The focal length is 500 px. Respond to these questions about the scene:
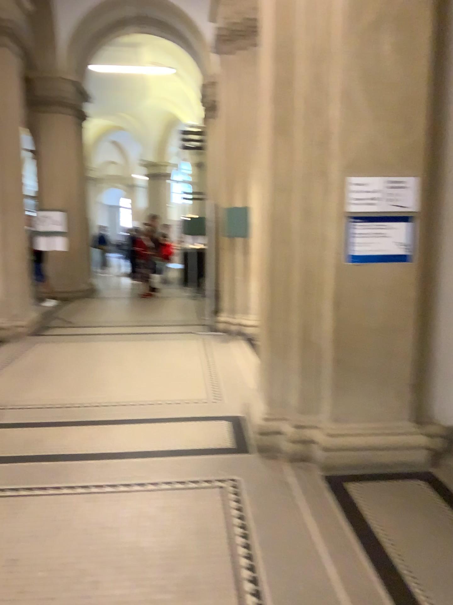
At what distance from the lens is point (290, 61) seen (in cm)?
312

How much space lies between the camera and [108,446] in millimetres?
3531

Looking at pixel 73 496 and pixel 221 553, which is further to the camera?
pixel 73 496

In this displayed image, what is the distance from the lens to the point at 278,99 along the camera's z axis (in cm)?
320

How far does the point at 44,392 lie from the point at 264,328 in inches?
89.7

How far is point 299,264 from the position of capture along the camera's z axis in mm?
3246

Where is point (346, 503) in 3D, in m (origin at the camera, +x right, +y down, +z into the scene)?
(0.66, 1.12, 2.79)

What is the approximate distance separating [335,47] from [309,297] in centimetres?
150

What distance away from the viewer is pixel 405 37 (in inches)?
115

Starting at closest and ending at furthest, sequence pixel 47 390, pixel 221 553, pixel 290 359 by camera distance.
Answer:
pixel 221 553
pixel 290 359
pixel 47 390

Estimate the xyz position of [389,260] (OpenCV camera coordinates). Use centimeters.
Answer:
(99, -25, 307)

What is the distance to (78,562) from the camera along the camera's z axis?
7.49 ft

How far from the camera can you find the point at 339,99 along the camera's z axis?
9.71 feet

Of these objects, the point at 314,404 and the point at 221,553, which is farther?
the point at 314,404

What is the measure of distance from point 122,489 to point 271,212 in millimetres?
1952

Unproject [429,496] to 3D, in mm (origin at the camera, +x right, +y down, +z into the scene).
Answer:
(1152, 1114, 2869)

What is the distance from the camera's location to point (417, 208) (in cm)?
308

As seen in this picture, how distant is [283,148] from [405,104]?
765 millimetres

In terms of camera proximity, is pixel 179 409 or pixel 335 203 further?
pixel 179 409

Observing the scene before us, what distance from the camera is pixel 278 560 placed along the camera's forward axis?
2.31m

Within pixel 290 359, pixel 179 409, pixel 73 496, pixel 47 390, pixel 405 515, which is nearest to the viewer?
pixel 405 515

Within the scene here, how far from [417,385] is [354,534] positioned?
3.94 ft

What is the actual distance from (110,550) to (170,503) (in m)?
0.48
